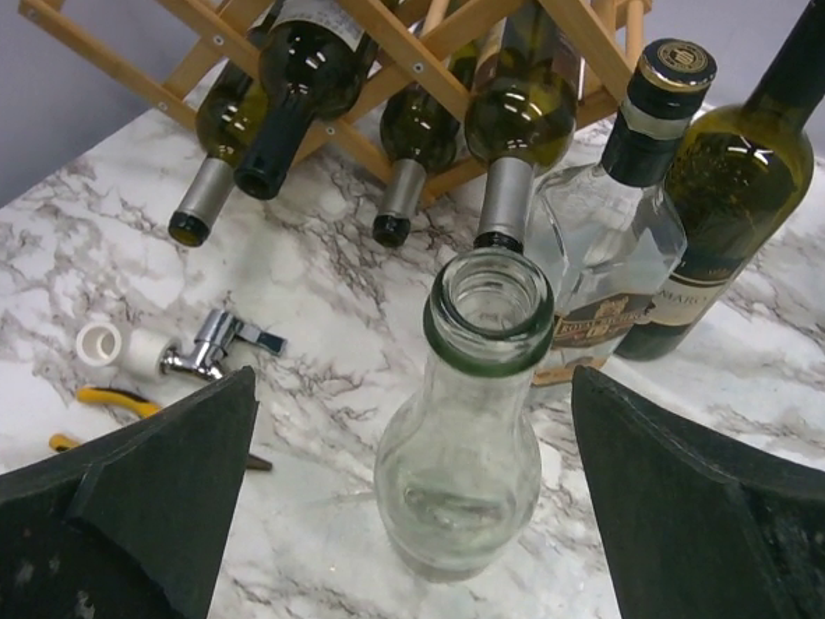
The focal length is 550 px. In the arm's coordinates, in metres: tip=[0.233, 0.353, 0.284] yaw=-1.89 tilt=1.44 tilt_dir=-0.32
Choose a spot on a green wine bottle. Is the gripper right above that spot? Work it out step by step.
Green wine bottle: at (519, 118)
Where the gripper would land: (421, 551)
Error right in the image ≈ 0.062 m
Error up in the image ≈ 0.223 m
Image right, in the arm's axes = (cos(yaw), sin(yaw)) = (cos(-1.89), sin(-1.89)) = (-0.314, -0.949)
Image up, in the arm's axes = (-sin(yaw), cos(yaw)) = (0.949, -0.314)
Move = error right × image right + error up × image up = 0.062 × (-0.314, -0.949) + 0.223 × (0.949, -0.314) = (0.192, -0.129) m
Goal = tip + move = (0.233, 0.353) + (0.192, -0.129) = (0.425, 0.224) m
Length of the move = √(0.192² + (-0.129)²) = 0.231 m
Lined up (within 0.02 m)? 0.231 ≥ 0.02, so no
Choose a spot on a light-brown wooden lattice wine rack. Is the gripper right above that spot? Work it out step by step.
Light-brown wooden lattice wine rack: at (591, 24)
Where the gripper would land: (421, 551)
Error right in the image ≈ 0.106 m
Error up in the image ≈ 0.269 m
Image right, in the arm's axes = (cos(yaw), sin(yaw)) = (cos(-1.89), sin(-1.89)) = (-0.314, -0.949)
Image up, in the arm's axes = (-sin(yaw), cos(yaw)) = (0.949, -0.314)
Move = error right × image right + error up × image up = 0.106 × (-0.314, -0.949) + 0.269 × (0.949, -0.314) = (0.222, -0.185) m
Goal = tip + move = (0.233, 0.353) + (0.222, -0.185) = (0.455, 0.168) m
Length of the move = √(0.222² + (-0.185)²) = 0.289 m
Lined up (within 0.02 m)? 0.289 ≥ 0.02, so no
